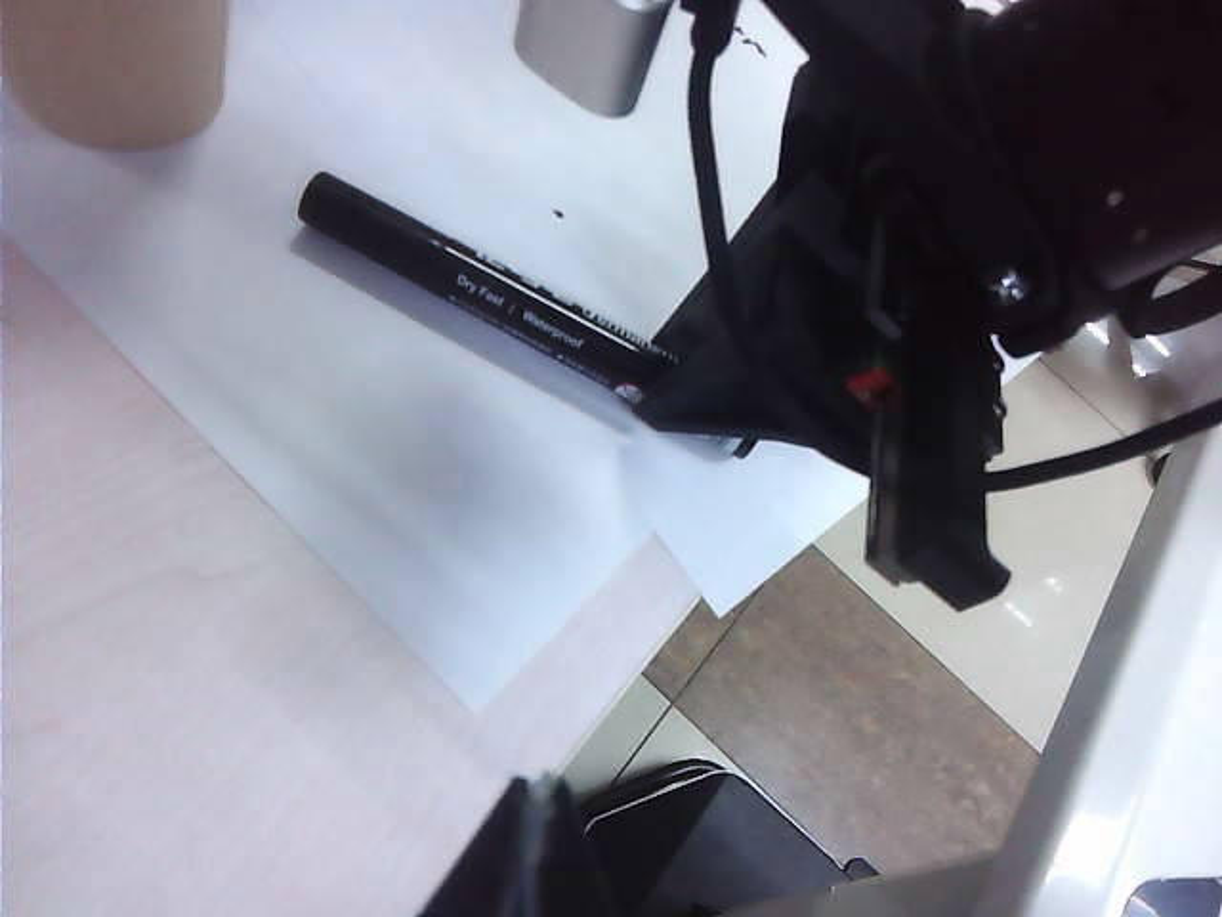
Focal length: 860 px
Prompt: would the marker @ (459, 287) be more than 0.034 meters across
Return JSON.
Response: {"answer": false}

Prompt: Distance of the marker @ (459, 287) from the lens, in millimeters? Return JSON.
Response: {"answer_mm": 233}

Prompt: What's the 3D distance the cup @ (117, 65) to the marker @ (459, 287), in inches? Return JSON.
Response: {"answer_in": 3.6}

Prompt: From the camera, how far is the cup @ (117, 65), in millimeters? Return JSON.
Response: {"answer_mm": 200}

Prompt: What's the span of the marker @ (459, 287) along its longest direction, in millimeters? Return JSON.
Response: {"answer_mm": 103}

